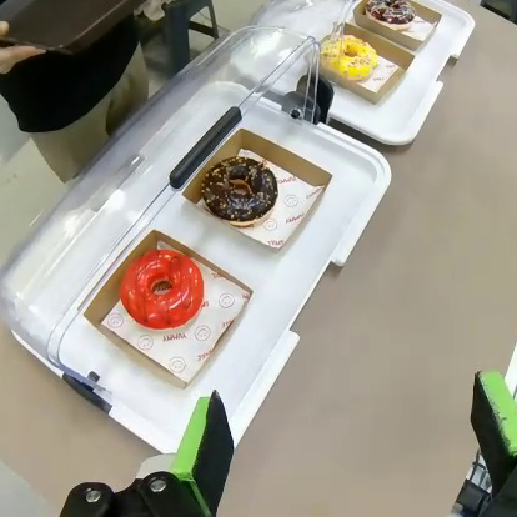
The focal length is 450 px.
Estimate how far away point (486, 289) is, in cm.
56.1
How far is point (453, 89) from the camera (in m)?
0.72
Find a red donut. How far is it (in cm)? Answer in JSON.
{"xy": [164, 282], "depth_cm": 48.8}
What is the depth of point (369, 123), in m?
0.64
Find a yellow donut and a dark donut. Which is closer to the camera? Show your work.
Yellow donut: pixel (350, 58), depth ≈ 67.2 cm
Dark donut: pixel (239, 186), depth ≈ 54.5 cm
Compare the depths: 54.5 < 67.2
Closer: dark donut
